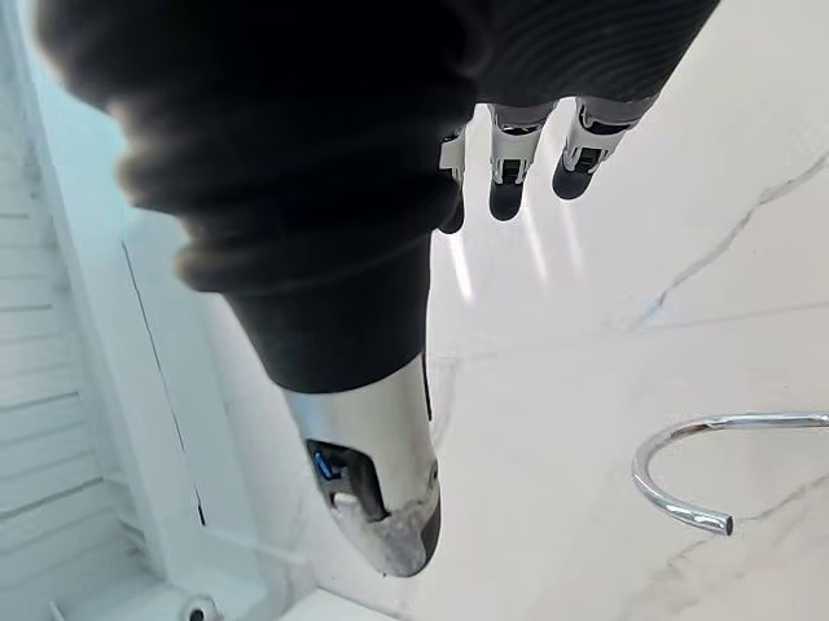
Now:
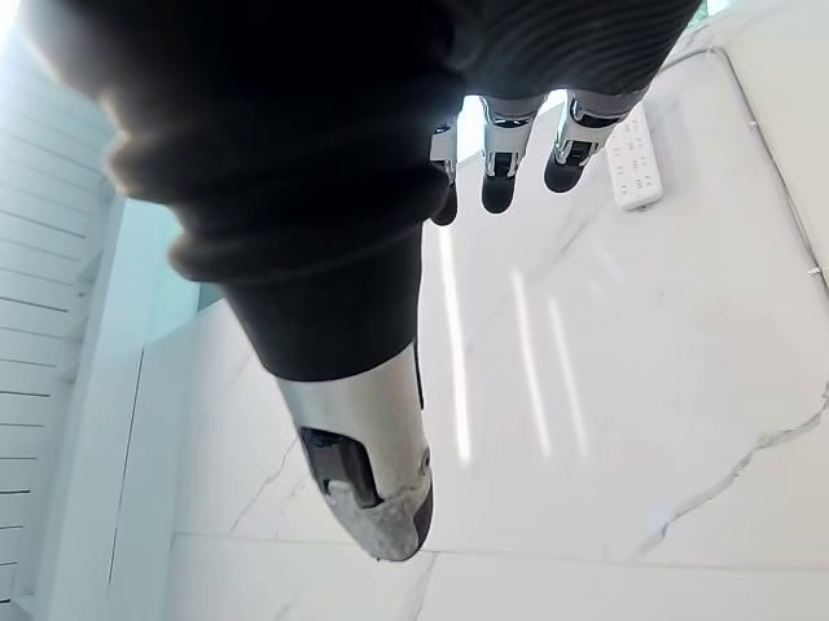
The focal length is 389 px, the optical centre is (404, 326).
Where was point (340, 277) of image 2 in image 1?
on the gripper
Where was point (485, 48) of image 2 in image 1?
on the gripper
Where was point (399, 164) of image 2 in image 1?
on the gripper
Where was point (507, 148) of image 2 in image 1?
moved
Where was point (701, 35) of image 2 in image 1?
out of view
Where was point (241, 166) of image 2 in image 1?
on the gripper
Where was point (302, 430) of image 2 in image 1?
on the gripper
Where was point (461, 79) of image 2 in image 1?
on the gripper
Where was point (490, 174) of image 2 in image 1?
on the gripper
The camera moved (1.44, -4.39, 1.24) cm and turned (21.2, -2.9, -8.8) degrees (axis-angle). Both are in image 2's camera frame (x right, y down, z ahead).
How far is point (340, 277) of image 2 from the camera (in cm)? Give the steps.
In image 1: it moves with the camera, so can't triangulate
Depth by eye ~ 5.5 cm
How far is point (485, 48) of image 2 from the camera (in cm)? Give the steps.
In image 1: it moves with the camera, so can't triangulate
Depth by eye ~ 6.3 cm
